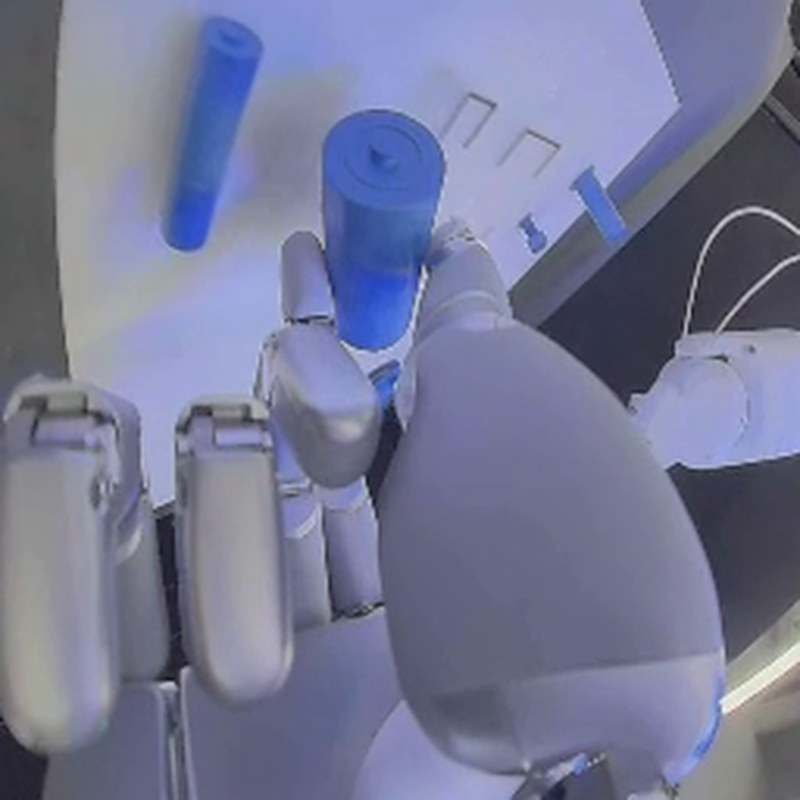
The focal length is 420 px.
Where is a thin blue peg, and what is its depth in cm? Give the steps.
Location: (214, 129)
Edge pixels: (179, 247), (235, 23)
Size in the image = sqrt((235 - 179)**2 + (247 - 23)**2) = 231 px
Actual size ~ 4.8 cm
Distance from the camera = focal length * actual size / size in the image = 420 * 4.8 / 231 = 8.7 cm
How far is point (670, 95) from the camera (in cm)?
25.5
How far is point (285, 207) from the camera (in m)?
0.140
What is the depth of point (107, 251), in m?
0.105
